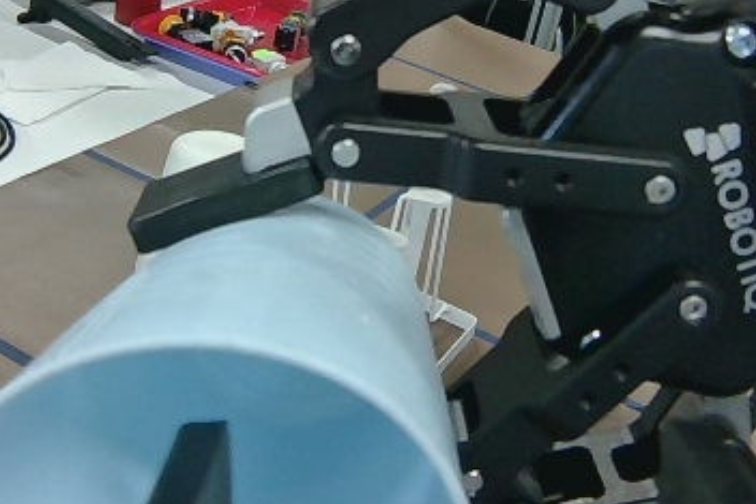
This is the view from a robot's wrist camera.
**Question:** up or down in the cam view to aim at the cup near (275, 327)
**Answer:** Up.

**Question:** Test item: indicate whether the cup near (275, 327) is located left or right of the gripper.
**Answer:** Left.

